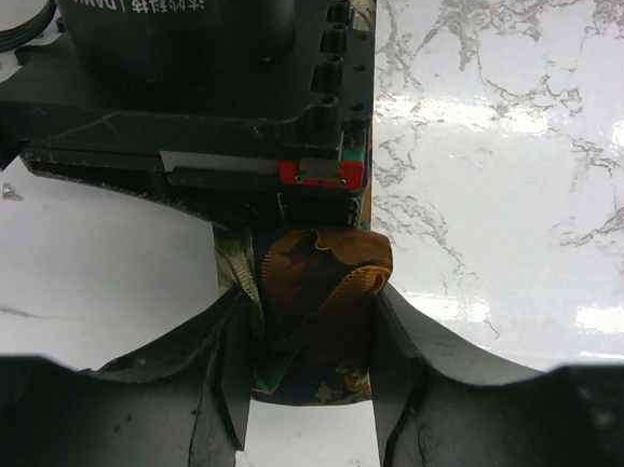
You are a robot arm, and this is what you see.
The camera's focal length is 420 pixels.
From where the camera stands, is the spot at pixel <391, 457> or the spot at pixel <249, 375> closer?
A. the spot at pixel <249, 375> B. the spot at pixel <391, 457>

B. the spot at pixel <391, 457>

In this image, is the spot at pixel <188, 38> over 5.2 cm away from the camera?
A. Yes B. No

A. Yes

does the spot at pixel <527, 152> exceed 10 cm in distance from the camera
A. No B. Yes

B. Yes

